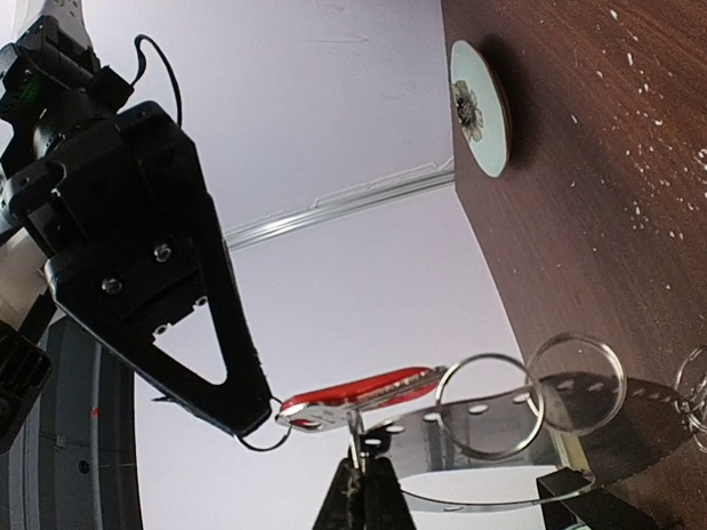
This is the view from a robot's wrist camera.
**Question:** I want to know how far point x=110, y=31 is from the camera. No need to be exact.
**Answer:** 48 cm

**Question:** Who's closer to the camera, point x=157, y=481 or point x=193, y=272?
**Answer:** Point x=193, y=272

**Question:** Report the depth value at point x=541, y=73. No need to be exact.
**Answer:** 31 cm

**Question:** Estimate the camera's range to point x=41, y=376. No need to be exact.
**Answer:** 11 cm

